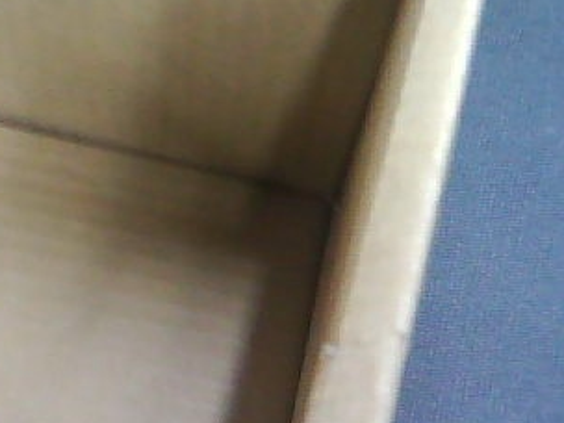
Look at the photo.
the surface at (431, 281) depth value (cm) = 37.2
the surface at (225, 186) depth (from camera) (cm) = 33.0
the surface at (160, 32) depth from viewpoint (cm) = 26.2
